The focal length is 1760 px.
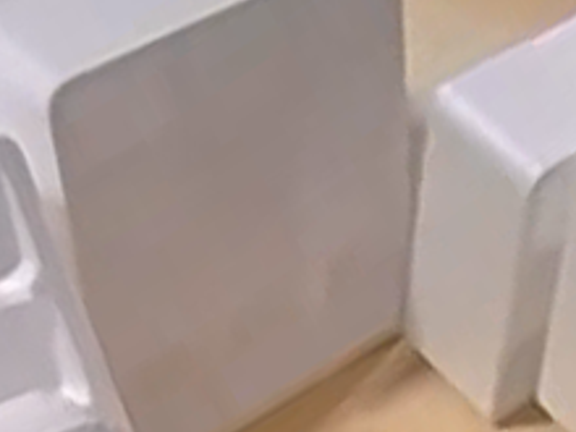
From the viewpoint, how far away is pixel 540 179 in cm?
76.3

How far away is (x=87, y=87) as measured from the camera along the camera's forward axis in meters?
0.747

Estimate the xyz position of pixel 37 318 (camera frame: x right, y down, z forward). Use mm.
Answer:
(-100, 41, 721)

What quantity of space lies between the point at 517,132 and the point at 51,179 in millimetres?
203

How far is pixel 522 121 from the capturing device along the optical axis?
2.558 ft

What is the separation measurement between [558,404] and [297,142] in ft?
0.614

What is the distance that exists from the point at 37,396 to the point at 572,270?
25.4 cm

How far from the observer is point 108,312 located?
826 millimetres

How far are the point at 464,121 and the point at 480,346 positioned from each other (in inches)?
5.21

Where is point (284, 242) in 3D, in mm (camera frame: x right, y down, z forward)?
(-2, 13, 855)

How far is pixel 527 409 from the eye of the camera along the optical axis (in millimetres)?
880

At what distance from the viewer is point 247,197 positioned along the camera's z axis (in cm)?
82.6

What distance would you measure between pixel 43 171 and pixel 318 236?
0.166 metres

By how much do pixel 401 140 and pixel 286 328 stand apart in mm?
111

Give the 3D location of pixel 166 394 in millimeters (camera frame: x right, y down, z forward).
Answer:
(-59, 87, 866)

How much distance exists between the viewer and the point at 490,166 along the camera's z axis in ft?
2.623

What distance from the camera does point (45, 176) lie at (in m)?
0.753

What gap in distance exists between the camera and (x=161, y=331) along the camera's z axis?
2.781 ft
